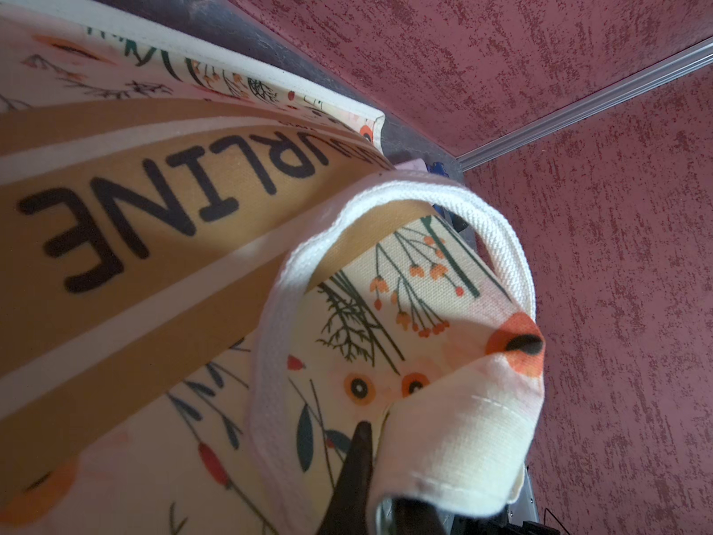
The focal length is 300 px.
From where the camera is, is the surface at (373, 58) the more distant one compared to the surface at (227, 236)? Write 1 for yes and 0 for no.
=> 1
what is distance of the surface at (583, 392) to the camera
=> 68.7 centimetres
Identify the one closer to the camera: the surface at (685, 512) or the surface at (309, 22).
=> the surface at (309, 22)
Based on this photo, what's the distance between the surface at (227, 236) and the surface at (309, 22)?
=> 41.4 centimetres
is the surface at (678, 380) closer than 100 centimetres to the camera
Write 1 for yes and 0 for no.
=> 1
What is the depth value of the surface at (589, 415)?
=> 68.0 centimetres
Please compute the straight-line distance between the surface at (678, 380) and the surface at (685, 512).
=> 25.7 centimetres
